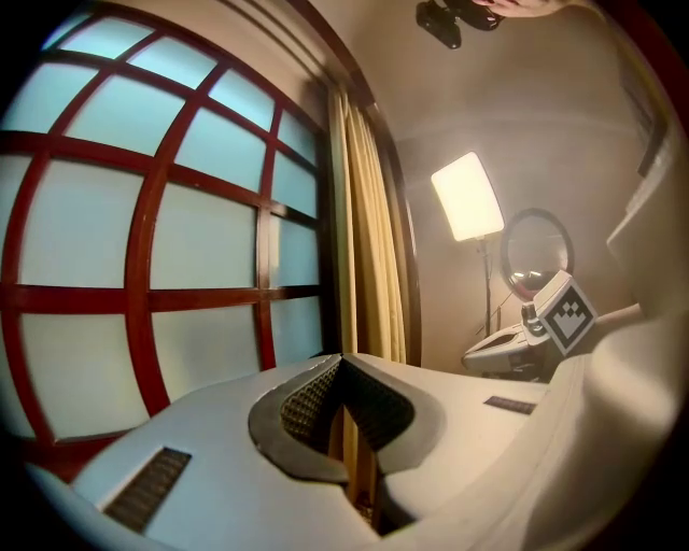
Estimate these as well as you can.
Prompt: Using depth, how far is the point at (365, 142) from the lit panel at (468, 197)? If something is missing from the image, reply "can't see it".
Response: Approx. 60.9cm.

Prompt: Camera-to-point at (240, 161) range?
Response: Approx. 35.9cm.

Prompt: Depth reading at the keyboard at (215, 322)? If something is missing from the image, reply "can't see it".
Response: can't see it

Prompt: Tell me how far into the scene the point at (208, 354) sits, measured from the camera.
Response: Approx. 26.7cm.

